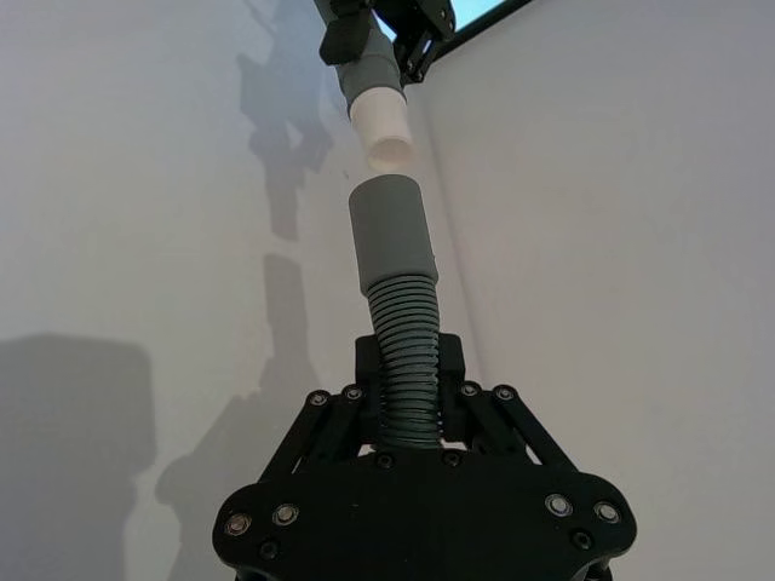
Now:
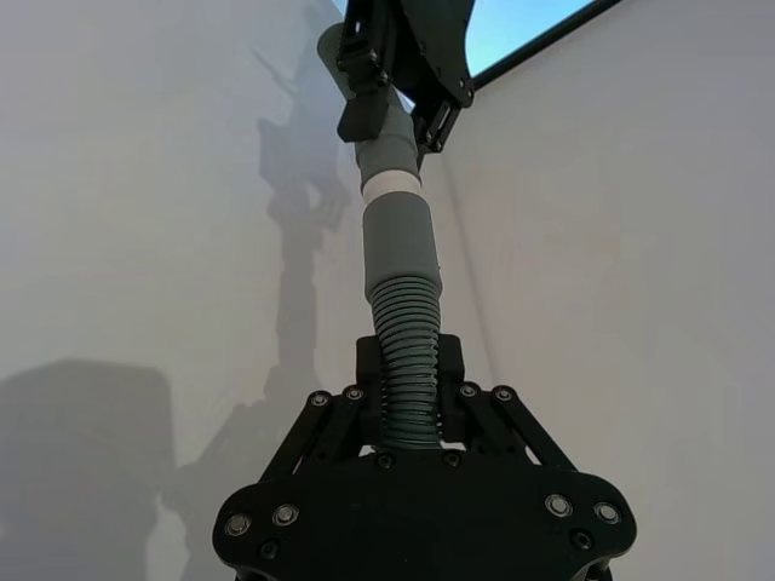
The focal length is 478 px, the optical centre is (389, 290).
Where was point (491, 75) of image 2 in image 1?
[474, 28]
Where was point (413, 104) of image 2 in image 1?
[394, 35]
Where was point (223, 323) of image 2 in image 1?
[206, 252]
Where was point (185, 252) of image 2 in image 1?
[167, 179]
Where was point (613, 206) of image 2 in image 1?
[592, 160]
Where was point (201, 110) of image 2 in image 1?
[179, 40]
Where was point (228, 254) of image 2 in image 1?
[209, 186]
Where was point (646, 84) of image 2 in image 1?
[628, 37]
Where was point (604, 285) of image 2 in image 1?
[582, 237]
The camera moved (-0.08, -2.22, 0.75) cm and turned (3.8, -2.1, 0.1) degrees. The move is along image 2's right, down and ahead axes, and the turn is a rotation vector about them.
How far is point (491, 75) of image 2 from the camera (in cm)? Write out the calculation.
Same point in image 1: (474, 28)
Lens distortion: small
Without the rotation = (474, 28) rotated by (-3.8, 2.1, -0.1) degrees = (489, 66)
Parallax in y = 66 - 75 = -9 px, too small to triangulate
Depth ≈ 85.5 cm
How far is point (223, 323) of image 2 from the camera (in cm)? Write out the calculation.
Same point in image 1: (206, 252)
Lens distortion: small
Without the rotation = (206, 252) rotated by (-3.8, 2.1, -0.1) degrees = (226, 284)
Parallax in y = 284 - 323 = -39 px
Pixels from centre = 284 - 290 = -6 px
Depth = (focal length · move down - pixels from centre · move ahead) / parallax = (478 · (-2.22) - (-6) · 0.75) / (-39) = (-1061.16 - (-4.5)) / (-39) = -1056.66 / (-39) = 27.1 cm
